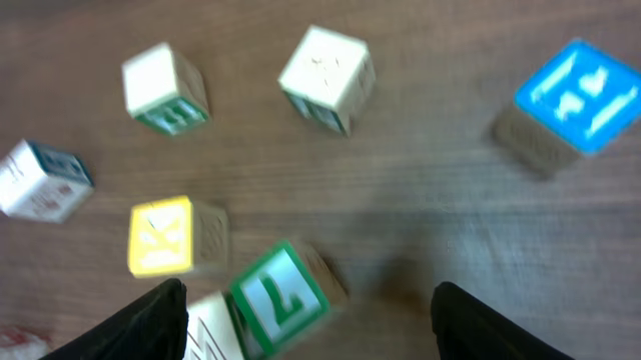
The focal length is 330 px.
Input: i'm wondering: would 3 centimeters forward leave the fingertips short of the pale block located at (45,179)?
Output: yes
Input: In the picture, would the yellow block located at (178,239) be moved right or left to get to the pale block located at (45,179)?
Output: left
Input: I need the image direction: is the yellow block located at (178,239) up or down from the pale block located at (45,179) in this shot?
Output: down
